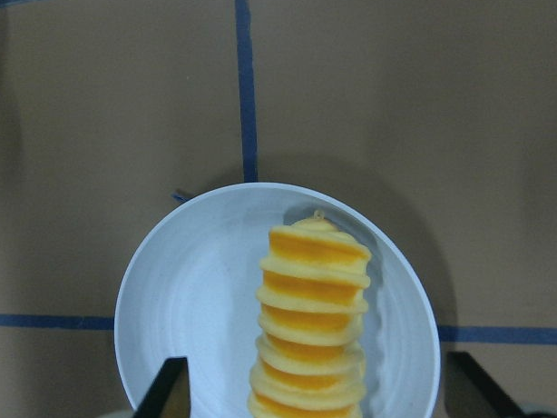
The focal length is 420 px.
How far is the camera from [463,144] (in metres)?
0.235

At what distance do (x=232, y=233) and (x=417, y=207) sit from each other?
0.114 m

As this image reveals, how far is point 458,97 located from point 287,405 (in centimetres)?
19.1

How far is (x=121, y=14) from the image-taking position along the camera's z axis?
279 mm

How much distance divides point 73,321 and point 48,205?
3.41 inches

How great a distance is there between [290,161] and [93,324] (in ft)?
0.615

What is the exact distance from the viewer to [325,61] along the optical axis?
0.249m

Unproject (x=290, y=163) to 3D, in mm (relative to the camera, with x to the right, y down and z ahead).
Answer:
(8, -28, 260)

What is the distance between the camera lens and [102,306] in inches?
11.93

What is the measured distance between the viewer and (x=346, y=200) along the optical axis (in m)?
0.254

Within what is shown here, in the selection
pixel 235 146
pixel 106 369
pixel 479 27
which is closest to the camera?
pixel 479 27

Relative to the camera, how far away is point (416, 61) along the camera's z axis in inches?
9.32

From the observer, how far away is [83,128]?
294 millimetres

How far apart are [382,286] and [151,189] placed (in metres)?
0.163

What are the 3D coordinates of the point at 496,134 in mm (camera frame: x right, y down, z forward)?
(120, -41, 230)

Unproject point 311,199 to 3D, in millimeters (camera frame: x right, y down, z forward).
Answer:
(19, -5, 241)

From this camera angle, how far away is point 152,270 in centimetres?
26.8

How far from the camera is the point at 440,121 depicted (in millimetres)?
236

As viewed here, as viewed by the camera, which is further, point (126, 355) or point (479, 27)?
point (126, 355)

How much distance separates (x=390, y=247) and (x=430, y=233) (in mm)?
31

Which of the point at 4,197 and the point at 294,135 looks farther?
the point at 4,197

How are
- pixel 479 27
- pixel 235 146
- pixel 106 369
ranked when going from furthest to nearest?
pixel 106 369 → pixel 235 146 → pixel 479 27

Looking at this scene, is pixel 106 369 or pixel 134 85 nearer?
pixel 134 85
